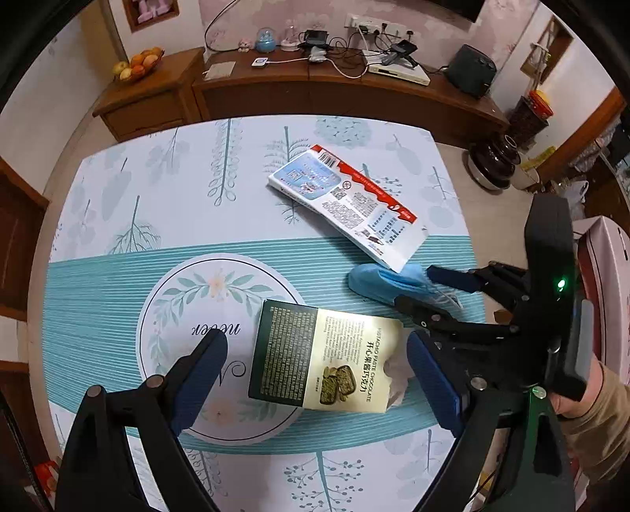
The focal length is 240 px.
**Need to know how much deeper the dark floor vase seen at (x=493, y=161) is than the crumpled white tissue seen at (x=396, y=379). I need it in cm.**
81.1 centimetres.

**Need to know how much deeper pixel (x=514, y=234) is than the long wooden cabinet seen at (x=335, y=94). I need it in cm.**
19.8 centimetres.

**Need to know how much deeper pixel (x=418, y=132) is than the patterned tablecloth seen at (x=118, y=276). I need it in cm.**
10.7 centimetres.

